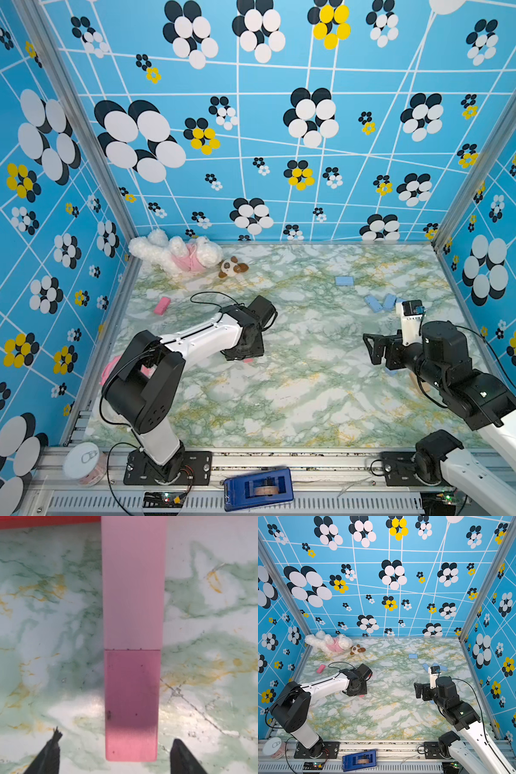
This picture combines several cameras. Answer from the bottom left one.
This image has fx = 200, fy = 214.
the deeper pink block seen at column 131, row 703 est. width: 0.028 meters
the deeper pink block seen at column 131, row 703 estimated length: 0.059 meters
